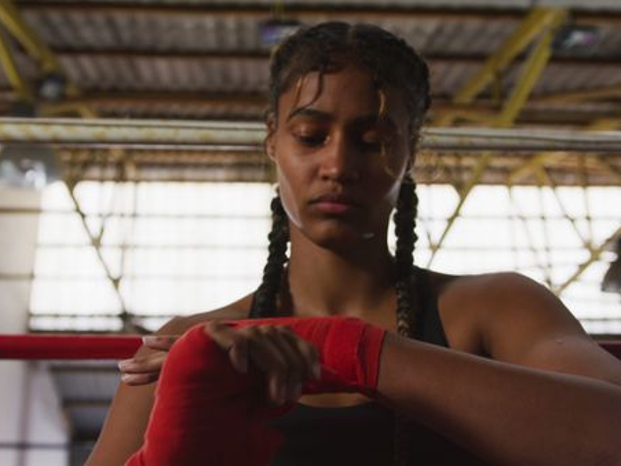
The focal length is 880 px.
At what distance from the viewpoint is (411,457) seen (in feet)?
3.56

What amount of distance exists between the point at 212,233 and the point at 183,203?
1.83 feet

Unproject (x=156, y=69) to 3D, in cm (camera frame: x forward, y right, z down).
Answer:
(819, -143, -152)

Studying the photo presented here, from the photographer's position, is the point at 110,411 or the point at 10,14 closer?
the point at 110,411

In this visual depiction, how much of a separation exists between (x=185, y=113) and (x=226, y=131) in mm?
8116

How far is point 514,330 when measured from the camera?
3.65ft

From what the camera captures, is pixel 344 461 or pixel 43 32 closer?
pixel 344 461

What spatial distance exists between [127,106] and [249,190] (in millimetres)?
3248

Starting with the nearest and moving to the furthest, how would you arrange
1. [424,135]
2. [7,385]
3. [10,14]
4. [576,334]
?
1. [576,334]
2. [424,135]
3. [10,14]
4. [7,385]

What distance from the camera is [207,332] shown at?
78 cm

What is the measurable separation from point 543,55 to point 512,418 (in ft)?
20.6

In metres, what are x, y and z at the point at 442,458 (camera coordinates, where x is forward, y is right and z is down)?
(1.09, 0.16, 0.28)

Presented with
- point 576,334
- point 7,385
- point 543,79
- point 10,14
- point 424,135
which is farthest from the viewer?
point 7,385

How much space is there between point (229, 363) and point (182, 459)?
10 centimetres

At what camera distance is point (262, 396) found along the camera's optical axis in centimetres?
83

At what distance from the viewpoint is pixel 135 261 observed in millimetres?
11350

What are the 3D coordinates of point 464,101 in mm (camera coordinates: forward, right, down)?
(8014, 1391, -1187)

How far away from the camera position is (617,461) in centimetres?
81

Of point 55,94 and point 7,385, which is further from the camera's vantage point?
point 7,385

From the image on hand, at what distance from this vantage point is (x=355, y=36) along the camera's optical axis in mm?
1214

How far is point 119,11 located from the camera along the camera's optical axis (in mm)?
6773

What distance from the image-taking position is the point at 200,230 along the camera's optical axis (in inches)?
449

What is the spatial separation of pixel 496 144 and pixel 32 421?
1151 cm
